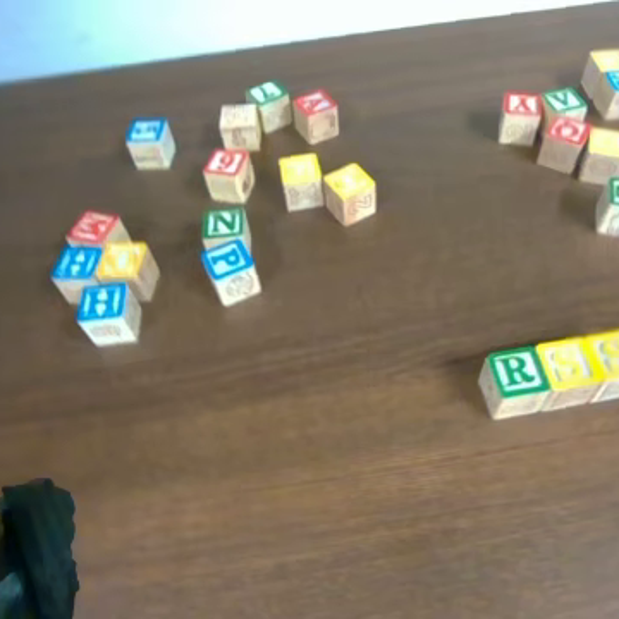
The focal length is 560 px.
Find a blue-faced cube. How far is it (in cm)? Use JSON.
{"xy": [110, 315], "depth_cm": 36.5}
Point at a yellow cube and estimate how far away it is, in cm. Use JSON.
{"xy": [618, 355], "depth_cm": 32.9}
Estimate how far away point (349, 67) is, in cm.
57.4
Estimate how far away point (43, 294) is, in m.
0.417
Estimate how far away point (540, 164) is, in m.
0.474
